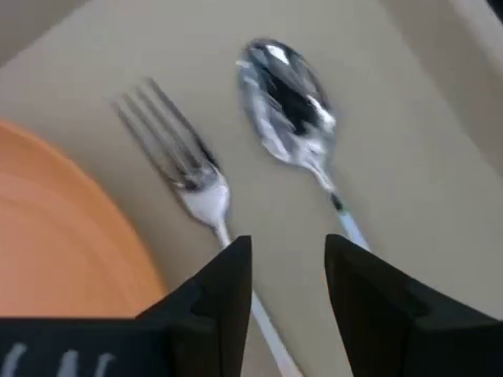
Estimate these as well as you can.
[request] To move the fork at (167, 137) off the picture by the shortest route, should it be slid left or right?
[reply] Left.
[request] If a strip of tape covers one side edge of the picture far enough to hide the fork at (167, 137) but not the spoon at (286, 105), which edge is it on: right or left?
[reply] Left.
